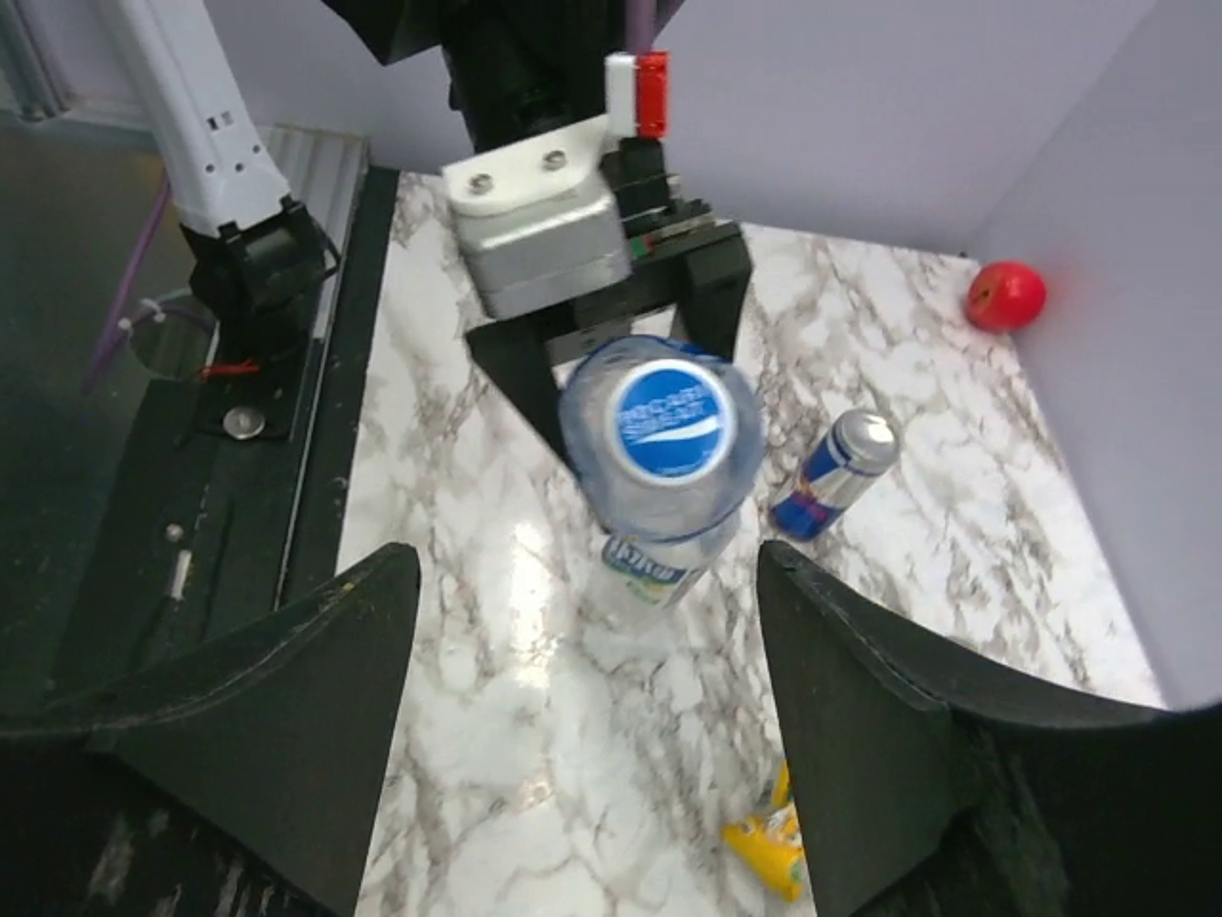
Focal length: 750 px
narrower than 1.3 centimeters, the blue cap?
No.
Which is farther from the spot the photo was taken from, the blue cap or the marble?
Farther: the marble
